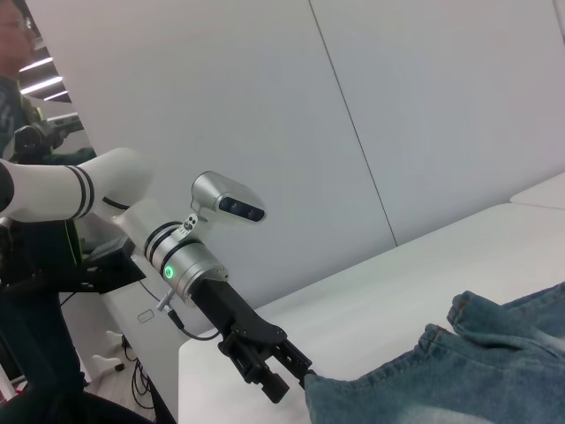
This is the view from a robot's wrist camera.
The shorts at (442, 383) has a depth from the camera of 17.8 inches.
For point (521, 177) versus point (494, 384), closer to the camera is point (494, 384).
The segment joining the shorts at (442, 383) and point (494, 384) has a length of 1.7 inches.
